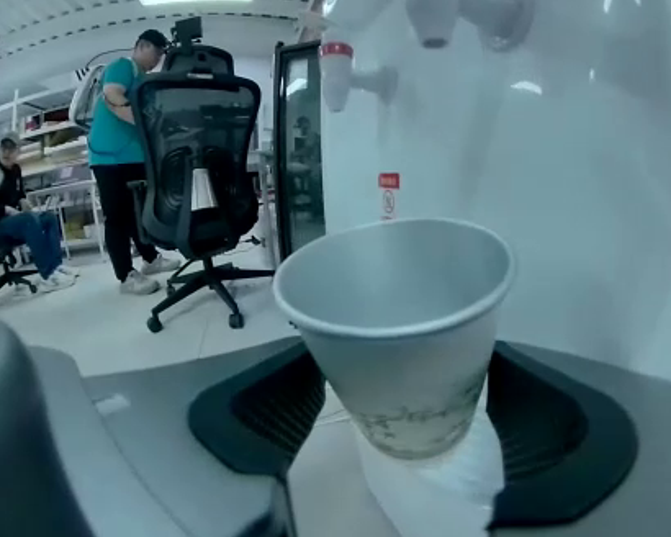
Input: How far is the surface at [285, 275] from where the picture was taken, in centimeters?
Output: 7.9 cm
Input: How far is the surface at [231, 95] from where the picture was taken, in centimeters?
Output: 84.3 cm
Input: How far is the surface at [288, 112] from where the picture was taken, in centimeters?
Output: 74.4 cm
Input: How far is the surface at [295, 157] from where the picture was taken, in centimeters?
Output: 79.4 cm
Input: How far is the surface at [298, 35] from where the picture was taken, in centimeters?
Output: 235.0 cm
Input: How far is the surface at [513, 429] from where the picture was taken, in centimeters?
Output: 6.1 cm
